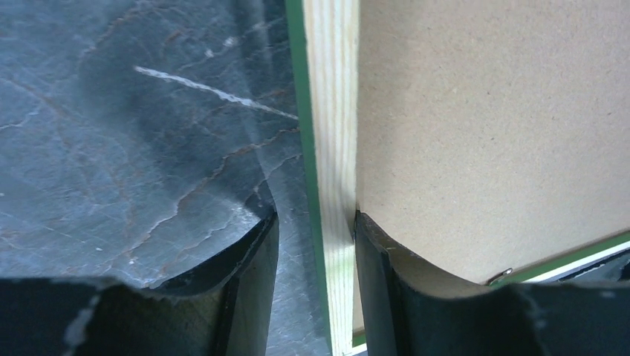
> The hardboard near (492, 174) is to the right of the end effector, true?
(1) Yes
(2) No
1
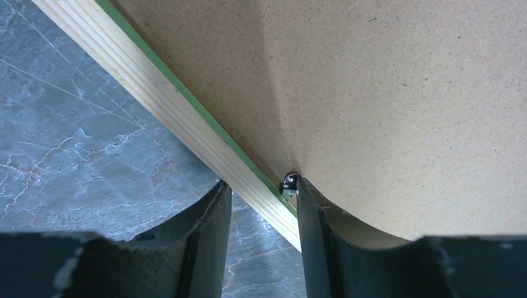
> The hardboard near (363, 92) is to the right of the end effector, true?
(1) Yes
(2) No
1
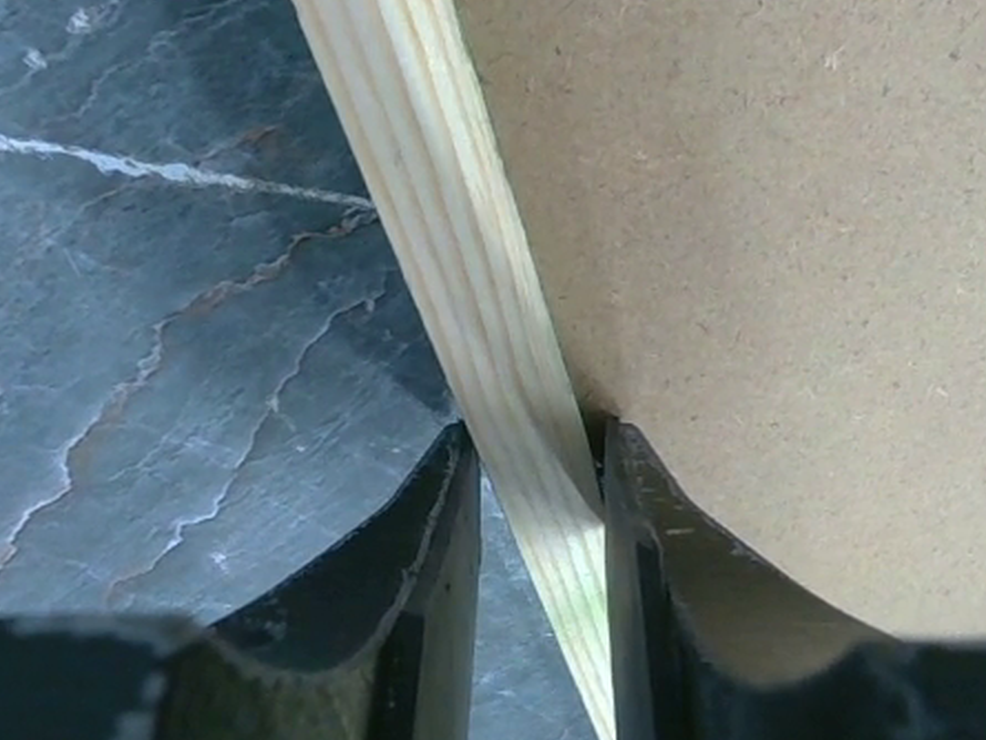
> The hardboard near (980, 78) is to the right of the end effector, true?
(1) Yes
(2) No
1
